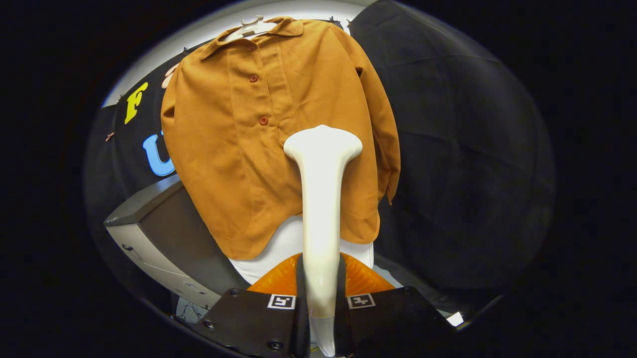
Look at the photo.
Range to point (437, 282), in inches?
about 18.9 inches
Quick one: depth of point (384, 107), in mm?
about 261 millimeters
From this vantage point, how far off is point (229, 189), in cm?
about 24.9 centimeters
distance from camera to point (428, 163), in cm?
about 51.1 centimeters
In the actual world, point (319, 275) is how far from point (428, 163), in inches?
about 23.6 inches
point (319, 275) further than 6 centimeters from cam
yes
